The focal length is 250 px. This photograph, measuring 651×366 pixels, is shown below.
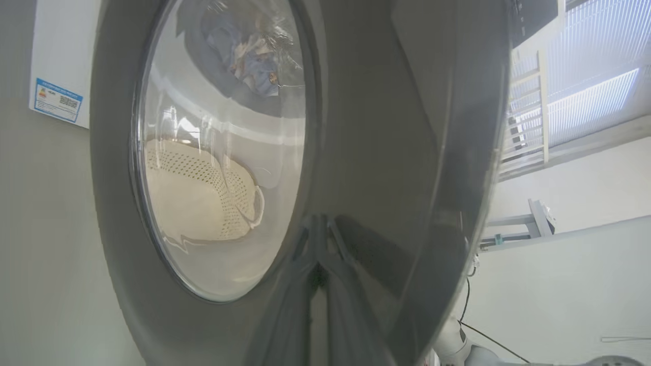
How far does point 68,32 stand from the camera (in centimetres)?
28.8

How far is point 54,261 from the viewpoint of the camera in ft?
1.344

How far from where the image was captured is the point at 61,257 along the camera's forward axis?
0.419 meters

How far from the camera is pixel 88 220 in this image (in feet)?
1.539

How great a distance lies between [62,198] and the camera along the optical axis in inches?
17.68

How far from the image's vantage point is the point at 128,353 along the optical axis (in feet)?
1.417
